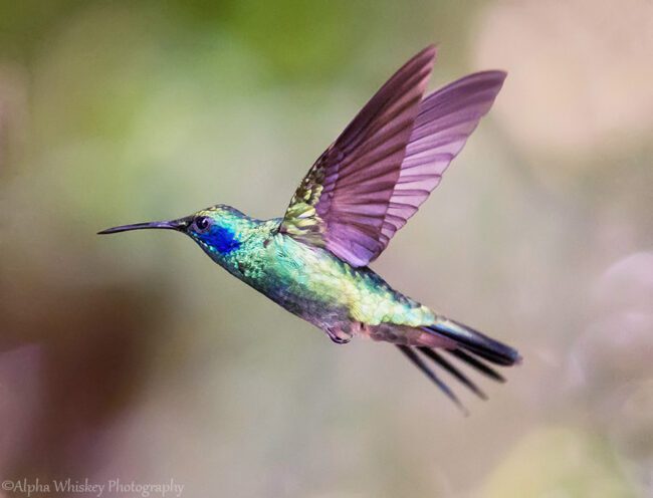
Next, the distance between the hummingbird near (364,226) and the spot at (318,308). Tell me briefly.
Answer: approx 2.4 centimeters
Next, the distance between the spot at (434,134) and the spot at (369,285). Tell me briefly.
Answer: approx 4.1 centimeters
the depth at the spot at (434,134)? Tell me briefly.
Answer: Roughly 24.6 centimeters from the viewpoint.
What distance separates the hummingbird from the camera? Tell me briefly.
Answer: 23.9 centimeters, roughly.
What distance is the spot at (318,308) from the camera at? Tell me briefly.
Answer: 24.8 centimeters or so.
What is the distance between the camera and the spot at (381,330)? Tell me briefly.
Answer: Maybe 25.1 centimeters.
What's the z-distance of the spot at (369,285) from the camera? Tell me briefly.
Answer: About 25.3 centimeters.
